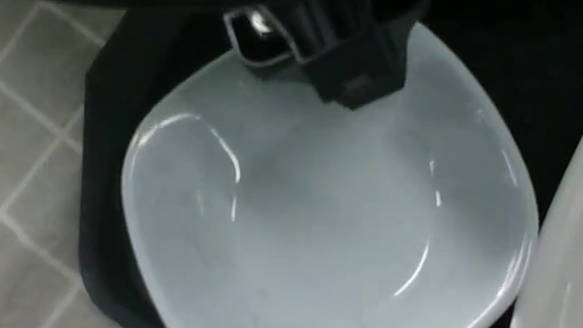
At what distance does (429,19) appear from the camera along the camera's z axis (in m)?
0.35

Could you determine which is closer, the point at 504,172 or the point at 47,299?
the point at 504,172

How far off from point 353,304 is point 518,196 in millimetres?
62

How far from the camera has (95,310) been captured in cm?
35.6

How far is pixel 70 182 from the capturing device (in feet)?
1.22

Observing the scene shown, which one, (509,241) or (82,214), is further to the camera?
(82,214)

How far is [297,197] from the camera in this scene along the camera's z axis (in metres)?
0.32

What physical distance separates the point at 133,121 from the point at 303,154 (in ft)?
0.22

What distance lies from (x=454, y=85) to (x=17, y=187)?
0.599ft

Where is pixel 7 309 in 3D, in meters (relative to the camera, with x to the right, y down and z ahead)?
(-0.110, 0.056, 0.364)

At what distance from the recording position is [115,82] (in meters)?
0.35

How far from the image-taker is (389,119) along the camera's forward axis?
31.6 cm

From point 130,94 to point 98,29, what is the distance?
0.06 meters

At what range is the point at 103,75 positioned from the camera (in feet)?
1.14

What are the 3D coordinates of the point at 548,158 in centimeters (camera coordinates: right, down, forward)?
(8.8, -0.2, 33.0)

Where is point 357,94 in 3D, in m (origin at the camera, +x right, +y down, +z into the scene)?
(0.019, -0.020, 0.273)

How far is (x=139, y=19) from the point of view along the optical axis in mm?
352

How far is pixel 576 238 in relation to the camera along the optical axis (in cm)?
31.7

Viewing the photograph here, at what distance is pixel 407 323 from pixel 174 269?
2.96 inches

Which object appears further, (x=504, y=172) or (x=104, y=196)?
(x=104, y=196)

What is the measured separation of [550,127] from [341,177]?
7.5 cm
